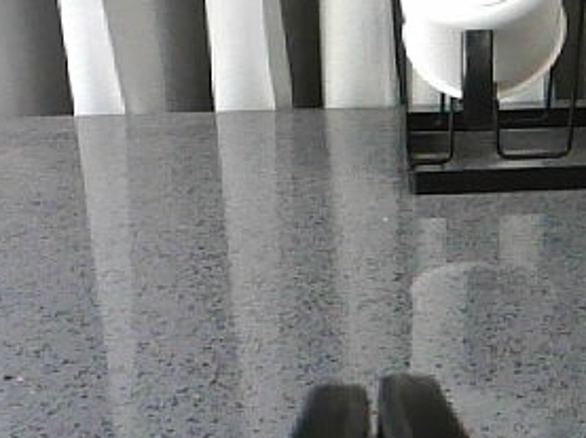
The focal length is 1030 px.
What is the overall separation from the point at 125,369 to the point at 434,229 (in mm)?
186

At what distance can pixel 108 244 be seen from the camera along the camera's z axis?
0.556m

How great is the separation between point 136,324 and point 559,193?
0.815ft

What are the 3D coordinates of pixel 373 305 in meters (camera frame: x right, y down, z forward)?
(0.036, 0.039, 0.463)

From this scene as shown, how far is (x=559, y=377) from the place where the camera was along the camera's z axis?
15.36 inches

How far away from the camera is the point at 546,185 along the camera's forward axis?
1.902 ft

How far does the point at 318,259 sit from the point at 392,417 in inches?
16.23

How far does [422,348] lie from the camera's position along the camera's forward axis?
16.60 inches

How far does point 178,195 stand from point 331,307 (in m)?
0.187

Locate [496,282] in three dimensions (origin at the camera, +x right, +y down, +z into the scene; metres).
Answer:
(0.093, 0.029, 0.472)

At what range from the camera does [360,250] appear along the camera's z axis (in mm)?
522

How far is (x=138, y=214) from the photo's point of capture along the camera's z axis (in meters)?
0.597

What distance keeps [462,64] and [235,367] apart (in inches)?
8.35

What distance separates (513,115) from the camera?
683 millimetres

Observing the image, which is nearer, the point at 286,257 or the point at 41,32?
the point at 286,257

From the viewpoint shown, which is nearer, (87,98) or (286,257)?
(286,257)

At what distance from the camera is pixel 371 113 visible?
756 millimetres

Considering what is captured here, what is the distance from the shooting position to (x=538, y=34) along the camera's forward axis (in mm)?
533

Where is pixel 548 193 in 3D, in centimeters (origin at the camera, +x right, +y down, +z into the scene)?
(14.4, -1.4, 57.2)

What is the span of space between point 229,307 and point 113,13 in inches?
14.43
